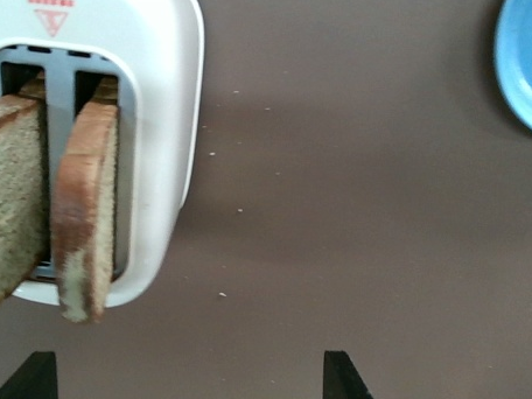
Question: If the red warning triangle at (51,20) were slid sideways to the nearer side edge of the photo, which edge would it reach, right or left? Format: JSON
Answer: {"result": "left"}

Question: To come at the red warning triangle at (51,20) from its side facing away from the gripper, should you approach it from its left or right, in the camera's view? Format: JSON
Answer: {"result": "left"}

